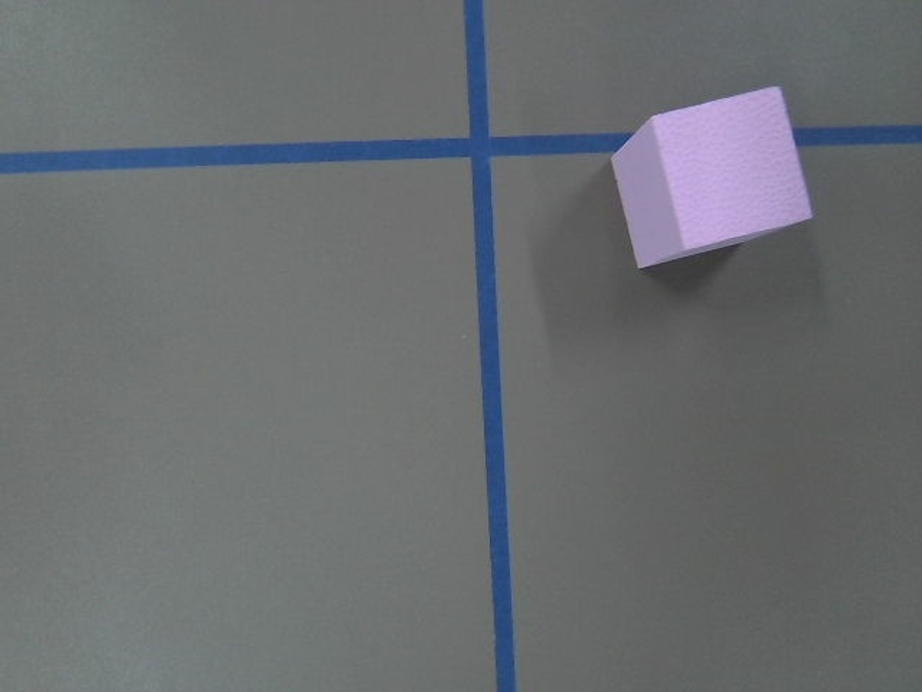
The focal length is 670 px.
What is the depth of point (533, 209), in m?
0.35
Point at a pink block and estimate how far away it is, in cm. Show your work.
Position in the image: (709, 176)
Endpoints: (620, 198), (797, 154)
Size in pixels = √((797 - 620)² + (198 - 154)²) = 182 px
Physical size ≈ 8.1 cm
Distance = focal length · physical size / size in pixels = 670 · 8.1 / 182 = 29.8 cm
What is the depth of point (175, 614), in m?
0.34
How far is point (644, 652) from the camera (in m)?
0.35
